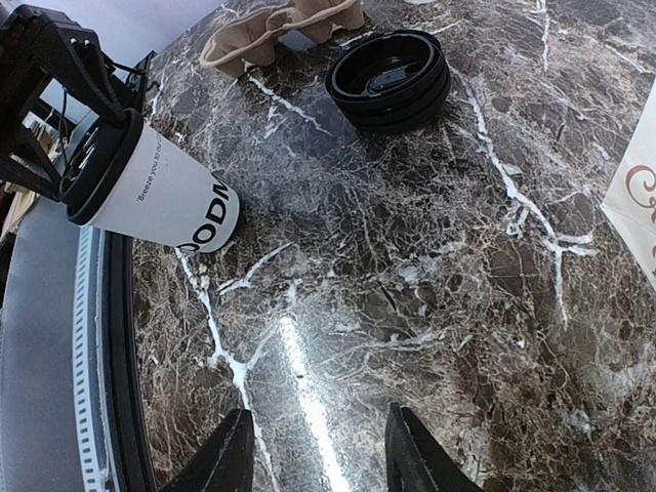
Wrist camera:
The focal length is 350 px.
### Where along the depth axis is the surface at 188,223, counting from the camera?
1: 6.5 in 2: 9.5 in 3: 13.8 in
2

### is the surface at 413,180 nearer to camera compared to the surface at 187,39
1: Yes 2: No
1

### Which is the more distant of the surface at 178,157 and the surface at 76,53?
1: the surface at 76,53 2: the surface at 178,157
2

### Roughly how far is the surface at 188,223 from the surface at 137,383 in the actual scene?
1: 6.1 in 2: 13.5 in
1

